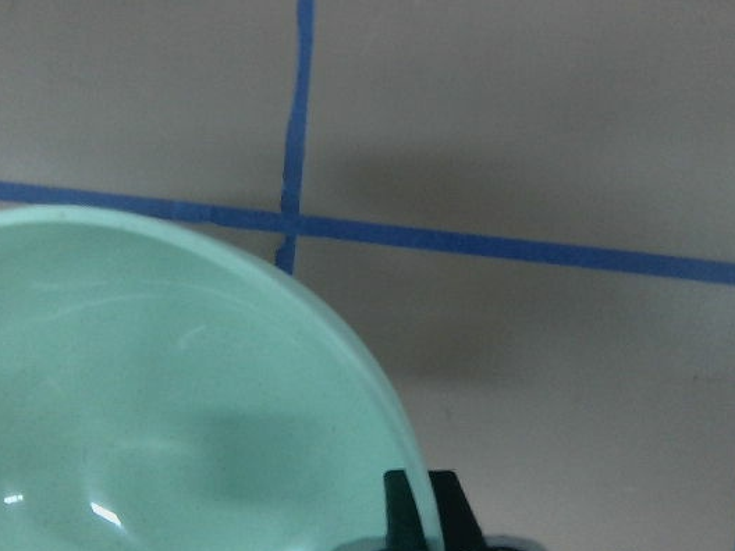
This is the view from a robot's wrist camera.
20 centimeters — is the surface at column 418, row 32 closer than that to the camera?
Nope

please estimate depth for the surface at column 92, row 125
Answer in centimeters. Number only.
33.0

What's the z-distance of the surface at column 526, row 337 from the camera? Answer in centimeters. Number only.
30.9

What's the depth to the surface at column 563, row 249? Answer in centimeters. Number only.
30.4

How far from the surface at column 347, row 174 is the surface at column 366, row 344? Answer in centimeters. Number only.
8.4

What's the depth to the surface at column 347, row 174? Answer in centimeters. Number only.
31.5

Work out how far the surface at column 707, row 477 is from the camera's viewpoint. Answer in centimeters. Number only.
30.2

